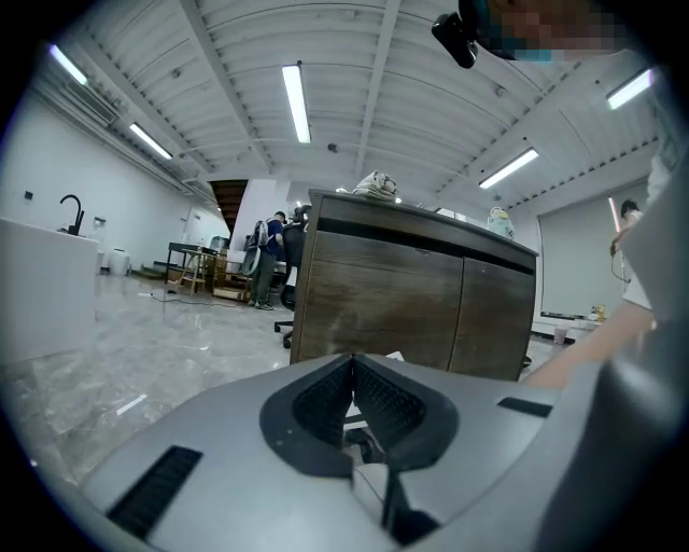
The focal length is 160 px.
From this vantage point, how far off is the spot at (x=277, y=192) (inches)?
120.6 in
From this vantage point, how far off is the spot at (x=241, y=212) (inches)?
119.9 in
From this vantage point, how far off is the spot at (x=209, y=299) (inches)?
84.4 in
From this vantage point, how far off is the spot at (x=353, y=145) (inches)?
84.0 in
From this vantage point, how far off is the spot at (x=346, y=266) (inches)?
13.2 in
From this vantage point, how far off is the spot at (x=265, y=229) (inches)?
86.3 in
